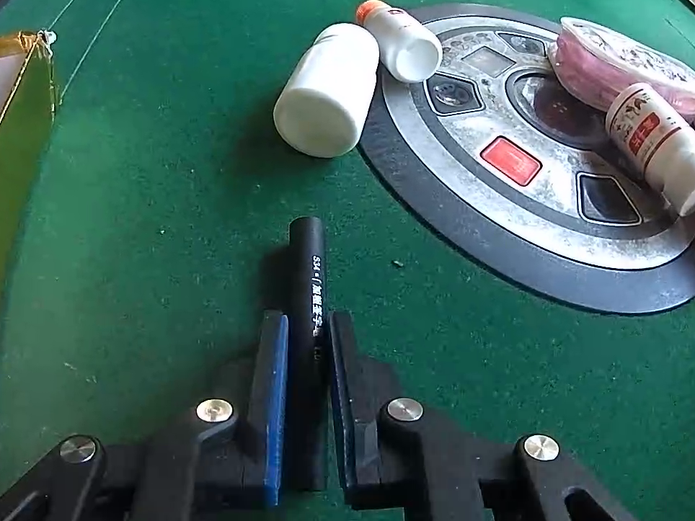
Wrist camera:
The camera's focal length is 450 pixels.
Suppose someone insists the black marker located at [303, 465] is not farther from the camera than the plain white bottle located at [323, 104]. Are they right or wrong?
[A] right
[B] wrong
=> [A]
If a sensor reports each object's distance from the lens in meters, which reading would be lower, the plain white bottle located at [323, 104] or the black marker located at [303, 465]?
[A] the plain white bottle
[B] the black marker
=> [B]
